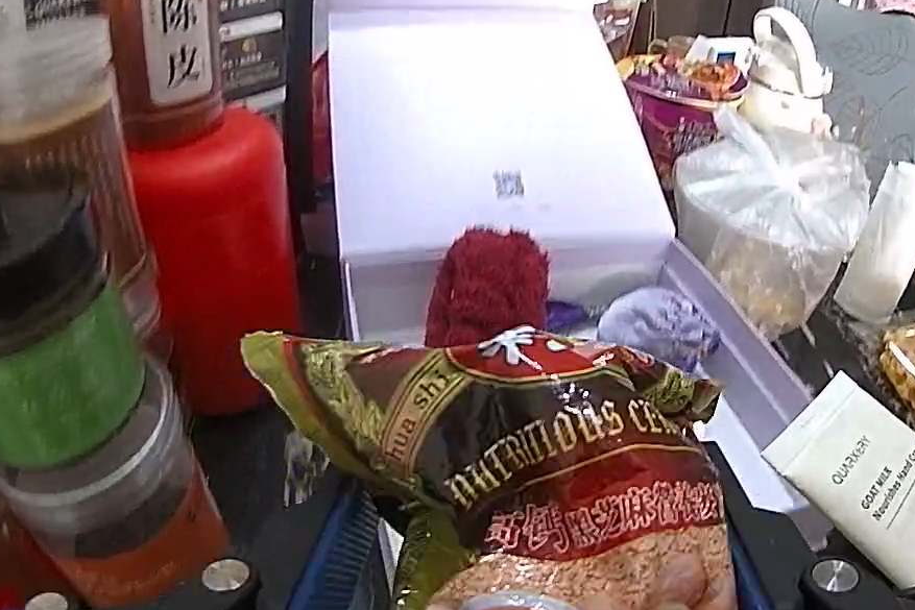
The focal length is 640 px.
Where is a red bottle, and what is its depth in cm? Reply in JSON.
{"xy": [210, 196], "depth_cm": 26.4}
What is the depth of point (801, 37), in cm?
52.9
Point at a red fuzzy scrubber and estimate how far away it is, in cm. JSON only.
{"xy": [494, 276], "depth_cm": 33.1}
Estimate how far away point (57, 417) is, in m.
0.156
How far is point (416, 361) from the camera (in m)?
0.095
